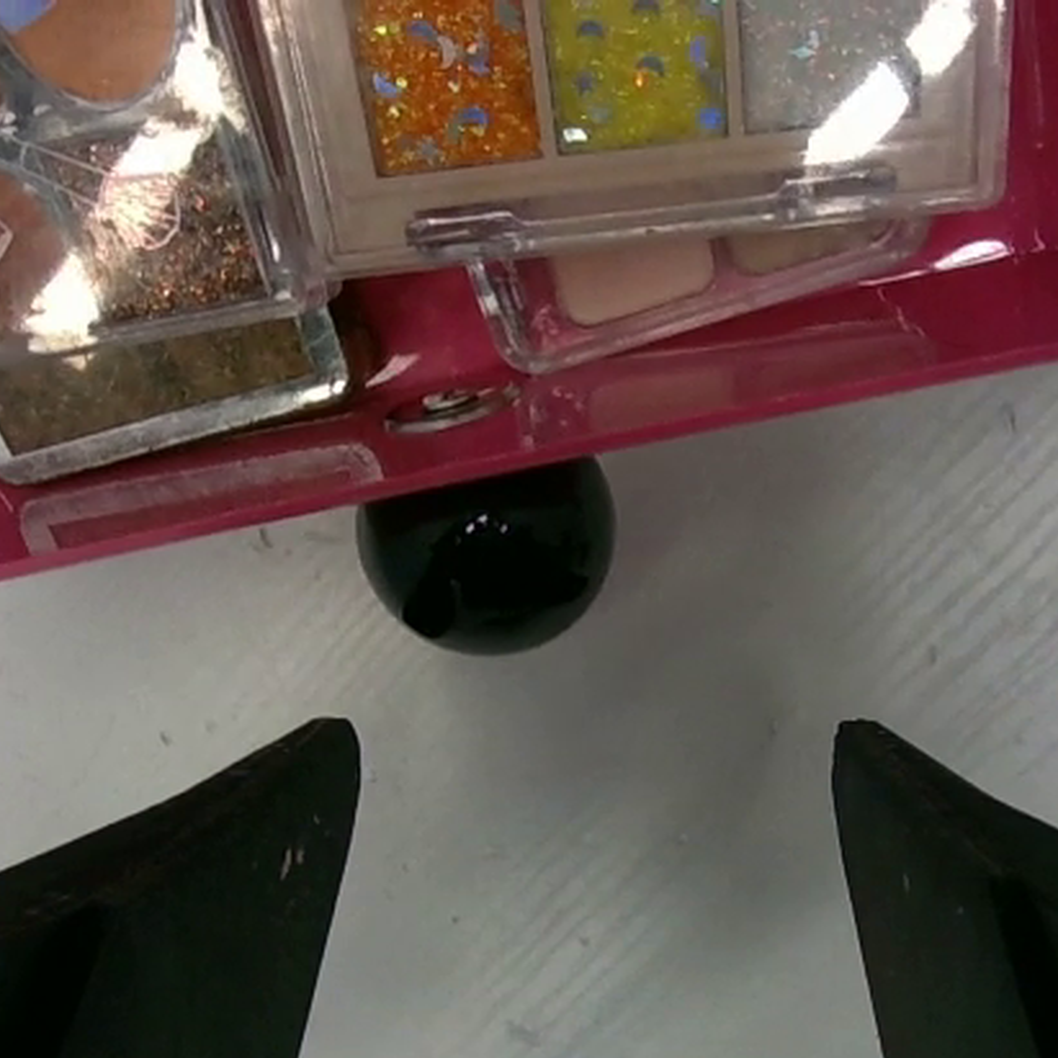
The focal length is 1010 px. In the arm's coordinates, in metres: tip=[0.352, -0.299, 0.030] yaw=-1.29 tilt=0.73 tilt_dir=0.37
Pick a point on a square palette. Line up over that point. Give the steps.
Square palette: at (464, 129)
Where the gripper would land: (612, 696)
Gap right in the picture: about -0.008 m
Gap up in the picture: about 0.075 m
Picture right, in the arm's axes = (cos(yaw), sin(yaw)) = (cos(-1.29), sin(-1.29)) = (0.277, -0.961)
Picture up, in the arm's axes = (-sin(yaw), cos(yaw)) = (0.961, 0.277)
Move = gap right * picture right + gap up * picture up = -0.008 * (0.277, -0.961) + 0.075 * (0.961, 0.277) = (0.070, 0.028) m
New position = tip + move = (0.352, -0.299) + (0.070, 0.028) = (0.422, -0.271) m
Distance to move = sqrt(0.070^2 + 0.028^2) = 0.075 m
Lined up before moving (within 0.02 m)? 0.075 >= 0.02, so no
